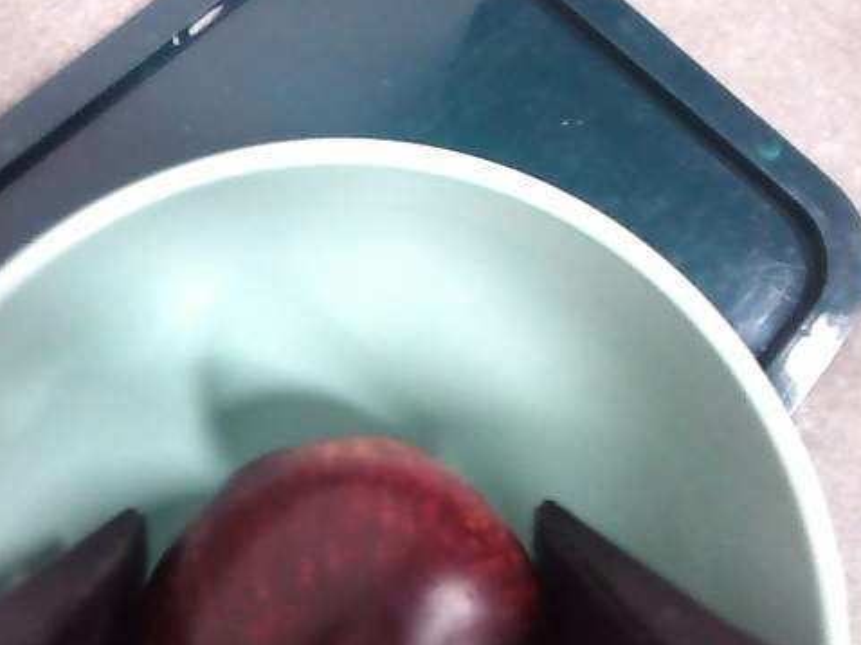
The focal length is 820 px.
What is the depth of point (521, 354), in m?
0.140
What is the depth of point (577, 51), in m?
0.199
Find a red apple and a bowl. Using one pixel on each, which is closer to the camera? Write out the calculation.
Red apple: at (343, 611), depth ≈ 9.1 cm
Bowl: at (247, 303), depth ≈ 14.6 cm
Comparison: 9.1 < 14.6
Closer to the camera: red apple
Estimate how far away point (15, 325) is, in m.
0.113
